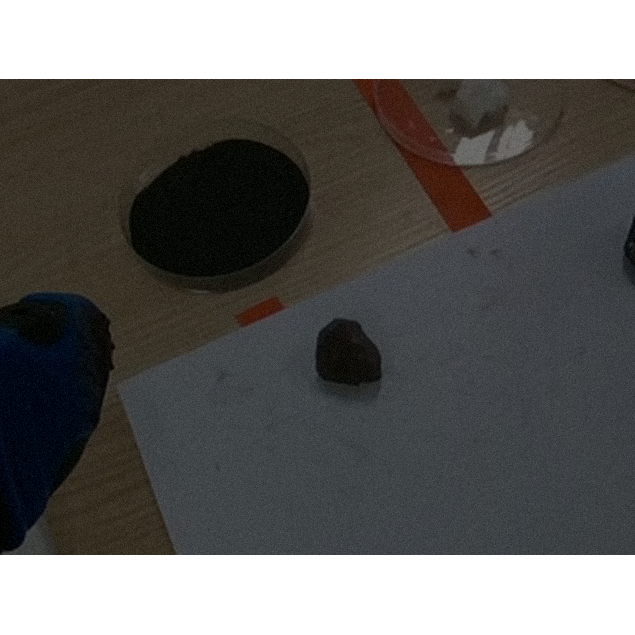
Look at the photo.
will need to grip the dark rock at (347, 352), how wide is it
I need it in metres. 0.026 metres
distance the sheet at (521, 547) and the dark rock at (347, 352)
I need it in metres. 0.098 metres
